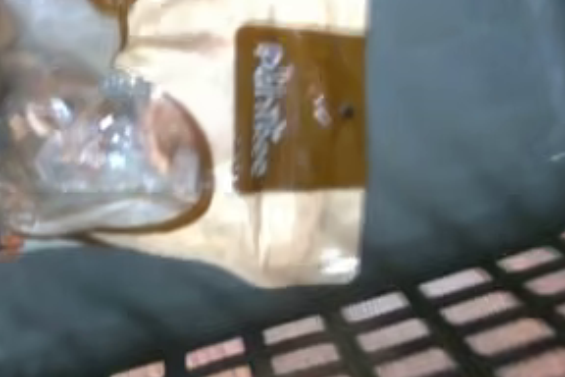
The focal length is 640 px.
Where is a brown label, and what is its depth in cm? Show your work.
Location: (299, 67)
Endpoints: (301, 30), (301, 189)
Apparent size = 189 - 30 = 159 px
Physical size ≈ 7.0 cm
Distance = focal length × physical size / apparent size = 640 × 7.0 / 159 = 28.2 cm
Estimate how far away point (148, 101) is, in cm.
26.2
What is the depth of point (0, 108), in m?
0.260
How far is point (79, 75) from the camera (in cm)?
26.0
